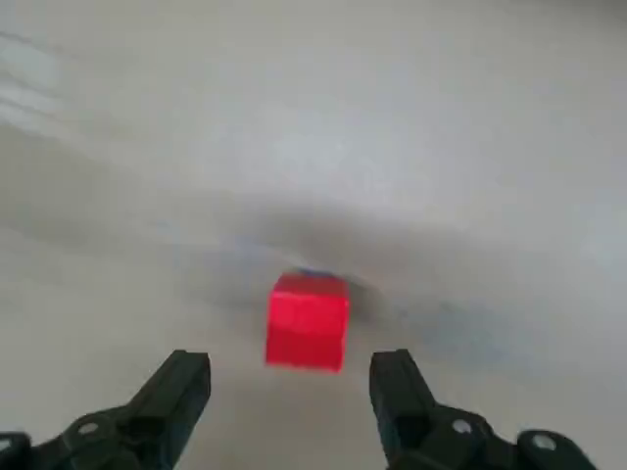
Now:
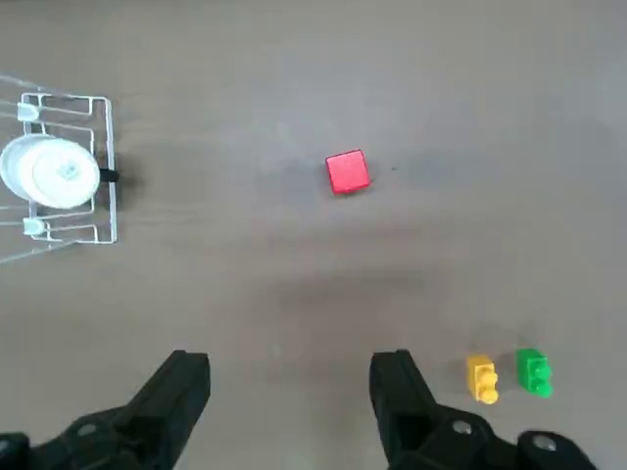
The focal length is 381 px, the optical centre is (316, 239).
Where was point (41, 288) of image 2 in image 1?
out of view
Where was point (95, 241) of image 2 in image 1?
out of view
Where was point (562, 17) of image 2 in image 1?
out of view
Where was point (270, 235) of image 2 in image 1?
[163, 345]
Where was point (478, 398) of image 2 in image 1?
out of view
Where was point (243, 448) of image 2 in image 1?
out of view
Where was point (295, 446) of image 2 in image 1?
out of view
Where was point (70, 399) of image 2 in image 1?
out of view
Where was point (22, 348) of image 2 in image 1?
out of view
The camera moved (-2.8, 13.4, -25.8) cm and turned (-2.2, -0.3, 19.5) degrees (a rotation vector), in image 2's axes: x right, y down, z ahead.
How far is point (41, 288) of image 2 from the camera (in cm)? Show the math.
Same point in image 1: out of view, so can't triangulate
Estimated depth: about 63.5 cm
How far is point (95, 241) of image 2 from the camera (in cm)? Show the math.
Same point in image 1: out of view, so can't triangulate
Estimated depth: about 62.0 cm
